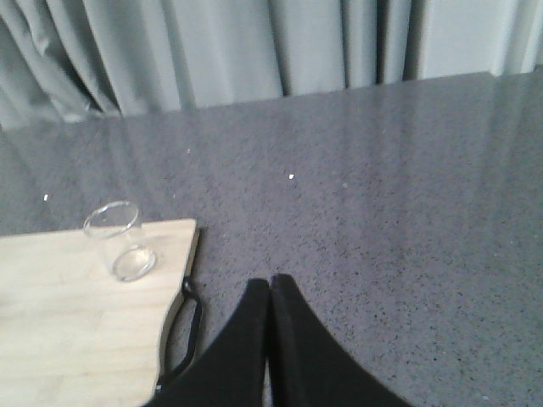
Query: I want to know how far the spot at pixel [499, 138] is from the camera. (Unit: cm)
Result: 54.6 cm, roughly.
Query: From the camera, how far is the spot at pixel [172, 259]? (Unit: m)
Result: The camera is 0.414 m from the spot at pixel [172, 259].
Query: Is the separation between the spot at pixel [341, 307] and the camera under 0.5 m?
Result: Yes.
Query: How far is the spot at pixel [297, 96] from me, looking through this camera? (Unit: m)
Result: It's about 0.733 m away.
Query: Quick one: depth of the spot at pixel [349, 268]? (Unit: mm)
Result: Roughly 399 mm.
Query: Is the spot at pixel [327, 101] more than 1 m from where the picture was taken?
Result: No.
